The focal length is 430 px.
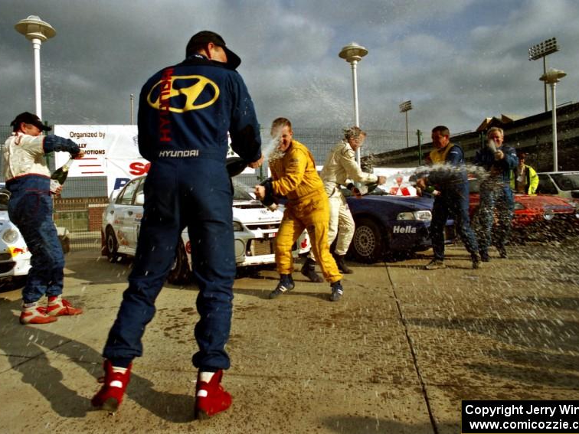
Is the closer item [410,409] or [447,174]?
[410,409]

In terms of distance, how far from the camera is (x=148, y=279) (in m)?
2.07

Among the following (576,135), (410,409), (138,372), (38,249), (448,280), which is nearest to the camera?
(410,409)

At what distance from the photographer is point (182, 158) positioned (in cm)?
206

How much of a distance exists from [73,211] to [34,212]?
29.6ft

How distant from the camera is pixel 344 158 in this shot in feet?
16.3

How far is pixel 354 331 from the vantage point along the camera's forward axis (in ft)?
10.6

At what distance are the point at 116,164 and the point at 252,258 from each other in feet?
20.5

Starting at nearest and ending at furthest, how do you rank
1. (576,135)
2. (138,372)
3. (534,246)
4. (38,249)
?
(138,372)
(38,249)
(534,246)
(576,135)

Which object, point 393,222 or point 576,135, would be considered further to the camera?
point 576,135

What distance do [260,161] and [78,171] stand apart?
8.51 metres

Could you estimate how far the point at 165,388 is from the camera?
2.29m

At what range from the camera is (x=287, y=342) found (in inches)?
118

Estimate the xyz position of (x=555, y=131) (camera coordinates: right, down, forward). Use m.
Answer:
(12.46, -4.02, 20.43)

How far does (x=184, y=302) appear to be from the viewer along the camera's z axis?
13.9 feet

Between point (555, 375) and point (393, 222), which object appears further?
point (393, 222)

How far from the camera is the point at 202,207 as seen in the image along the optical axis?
2.05m

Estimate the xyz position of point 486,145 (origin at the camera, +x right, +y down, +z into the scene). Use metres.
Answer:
(2.97, -1.08, 6.55)

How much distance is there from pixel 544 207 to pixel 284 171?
6.32 meters

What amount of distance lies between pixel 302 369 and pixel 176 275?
9.44 ft

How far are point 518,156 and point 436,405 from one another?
6388mm

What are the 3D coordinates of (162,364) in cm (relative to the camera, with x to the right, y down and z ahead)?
(-78, 91, 263)

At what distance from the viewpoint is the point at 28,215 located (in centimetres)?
352
